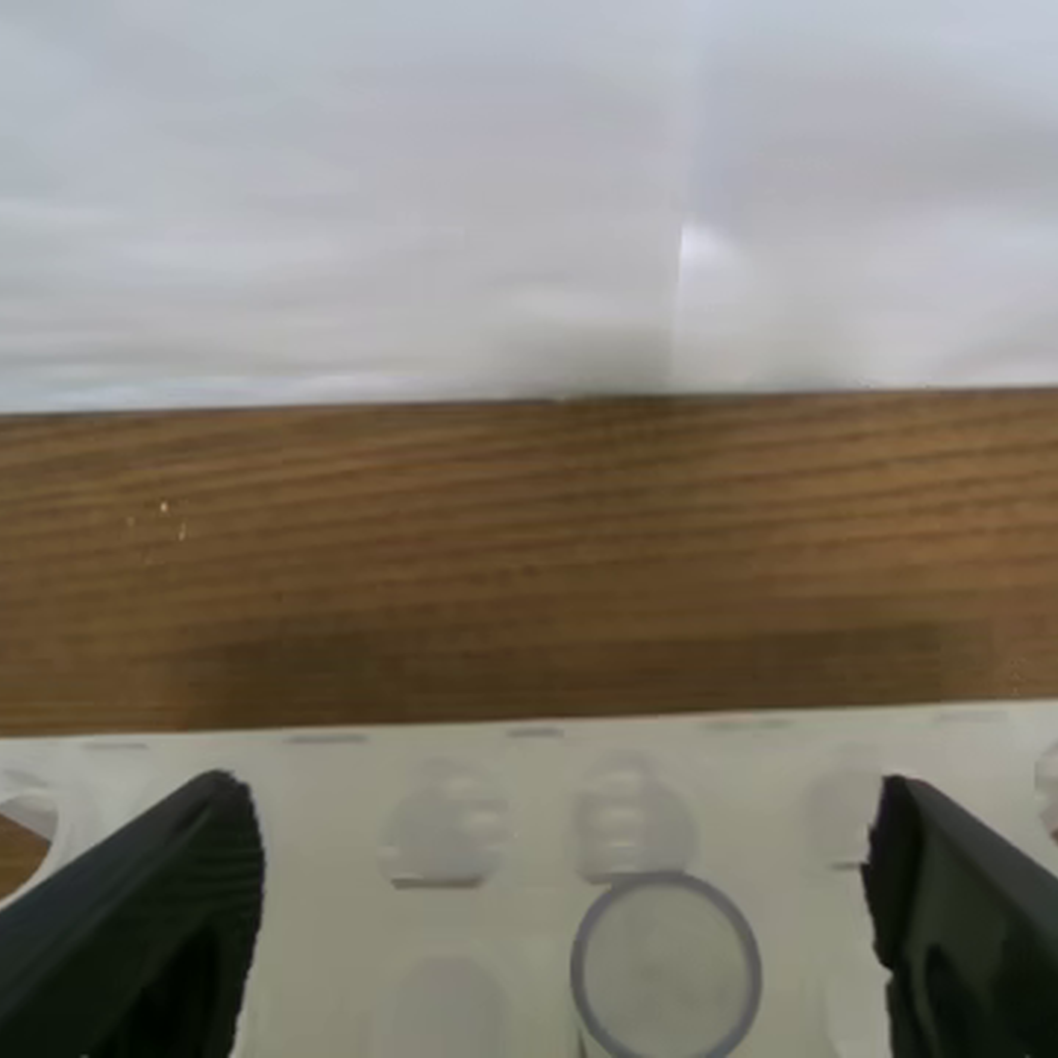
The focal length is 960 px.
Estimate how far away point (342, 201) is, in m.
0.235
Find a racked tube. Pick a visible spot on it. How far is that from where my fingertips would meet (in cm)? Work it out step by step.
Where the fingertips would meet: pixel (569, 823), depth ≈ 9.8 cm
Racked tube: pixel (659, 962), depth ≈ 12.6 cm
Ahead = object depth - fingertip depth = 12.6 - 9.8 = 2.8 cm
Right of the fingertips ≈ 1.2 cm
Down from the fingertips ≈ 2.7 cm
Total distance = √(ahead² + right² + down²) = √(2.8² + 1.2² + 2.7²) = 4.1 cm
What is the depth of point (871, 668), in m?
0.238
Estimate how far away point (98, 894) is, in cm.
7.4
